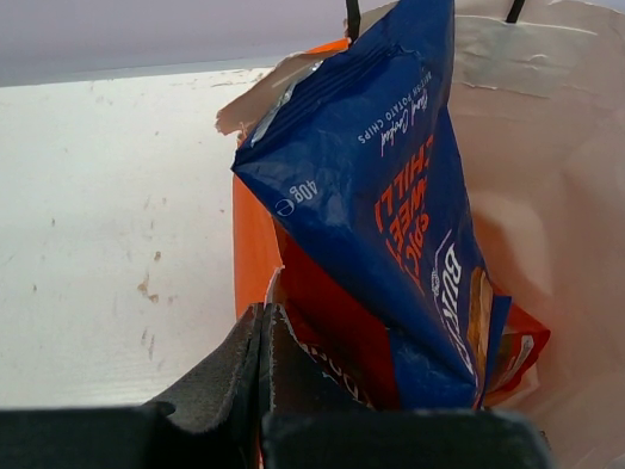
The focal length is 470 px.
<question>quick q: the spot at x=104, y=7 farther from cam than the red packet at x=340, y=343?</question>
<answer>yes</answer>
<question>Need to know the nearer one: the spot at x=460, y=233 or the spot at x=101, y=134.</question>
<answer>the spot at x=460, y=233</answer>
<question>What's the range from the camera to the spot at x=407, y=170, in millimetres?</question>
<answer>173 millimetres</answer>
